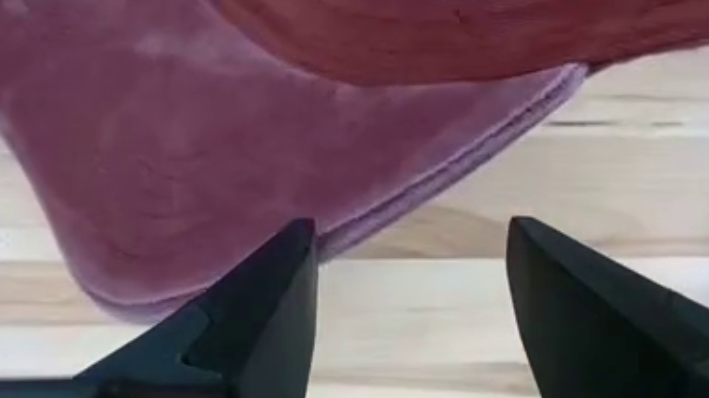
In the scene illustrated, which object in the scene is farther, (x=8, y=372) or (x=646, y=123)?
(x=8, y=372)

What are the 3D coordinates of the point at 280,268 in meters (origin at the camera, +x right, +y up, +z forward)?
(-0.010, -0.009, 0.084)

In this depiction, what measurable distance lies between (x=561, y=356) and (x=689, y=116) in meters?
0.139

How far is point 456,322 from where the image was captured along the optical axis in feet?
0.740

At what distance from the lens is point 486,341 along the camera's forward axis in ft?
0.755

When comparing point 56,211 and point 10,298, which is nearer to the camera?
point 56,211

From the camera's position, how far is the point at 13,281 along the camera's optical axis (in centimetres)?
20.8

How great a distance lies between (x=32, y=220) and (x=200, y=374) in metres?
0.165

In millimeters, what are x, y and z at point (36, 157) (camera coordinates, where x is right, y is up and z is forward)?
(-93, 12, 178)

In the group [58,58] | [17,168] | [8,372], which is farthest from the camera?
[8,372]

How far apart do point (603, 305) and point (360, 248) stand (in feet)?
0.450

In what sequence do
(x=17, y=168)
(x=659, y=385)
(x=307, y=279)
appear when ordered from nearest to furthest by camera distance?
(x=659, y=385) < (x=307, y=279) < (x=17, y=168)

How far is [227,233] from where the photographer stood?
0.181m

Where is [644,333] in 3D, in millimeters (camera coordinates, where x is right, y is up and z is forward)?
(32, -15, 67)

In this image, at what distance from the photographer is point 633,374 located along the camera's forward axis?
0.069 metres

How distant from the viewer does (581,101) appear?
0.612ft

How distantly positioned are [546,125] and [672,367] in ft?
0.449

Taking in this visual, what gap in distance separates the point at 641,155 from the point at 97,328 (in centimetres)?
19.5

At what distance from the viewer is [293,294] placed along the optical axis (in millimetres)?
81

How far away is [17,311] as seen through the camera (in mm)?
214

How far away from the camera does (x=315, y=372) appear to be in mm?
233

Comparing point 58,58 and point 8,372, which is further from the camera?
point 8,372

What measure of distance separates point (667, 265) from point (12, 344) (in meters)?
0.235
